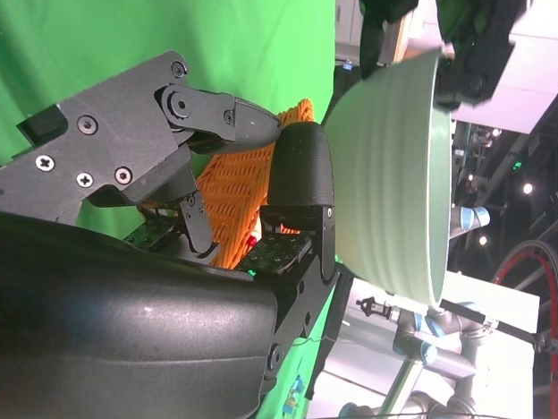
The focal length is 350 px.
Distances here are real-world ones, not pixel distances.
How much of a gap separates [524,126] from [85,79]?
2.92 meters

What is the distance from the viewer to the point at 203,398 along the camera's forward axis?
81 millimetres

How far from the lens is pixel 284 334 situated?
0.385ft

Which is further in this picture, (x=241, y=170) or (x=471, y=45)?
(x=241, y=170)

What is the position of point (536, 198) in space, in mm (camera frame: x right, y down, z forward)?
(3180, -138, 4210)

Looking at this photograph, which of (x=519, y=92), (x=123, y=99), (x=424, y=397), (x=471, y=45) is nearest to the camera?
(x=123, y=99)

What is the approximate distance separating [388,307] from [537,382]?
305.3 centimetres

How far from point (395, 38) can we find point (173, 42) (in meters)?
1.98

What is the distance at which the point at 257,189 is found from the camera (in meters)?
0.28

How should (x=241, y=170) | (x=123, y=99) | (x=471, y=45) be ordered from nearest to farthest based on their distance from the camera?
1. (x=123, y=99)
2. (x=471, y=45)
3. (x=241, y=170)

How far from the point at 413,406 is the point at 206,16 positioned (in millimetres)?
1590

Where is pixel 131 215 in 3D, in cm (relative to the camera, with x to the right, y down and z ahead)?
(-11.8, 0.5, 27.9)

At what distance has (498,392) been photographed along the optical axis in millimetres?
1574

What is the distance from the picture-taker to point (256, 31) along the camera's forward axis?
41.3 cm

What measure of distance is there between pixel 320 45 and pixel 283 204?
1.978ft

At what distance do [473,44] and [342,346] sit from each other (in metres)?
1.68

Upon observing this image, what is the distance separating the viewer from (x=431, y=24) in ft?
6.80

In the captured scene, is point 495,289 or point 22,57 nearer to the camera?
point 22,57

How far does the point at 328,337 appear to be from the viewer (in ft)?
3.90

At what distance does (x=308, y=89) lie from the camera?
657 millimetres

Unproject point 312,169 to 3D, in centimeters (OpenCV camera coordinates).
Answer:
(1.5, -1.8, 15.4)

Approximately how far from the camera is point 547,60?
2.02m

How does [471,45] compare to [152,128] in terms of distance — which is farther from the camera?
[471,45]
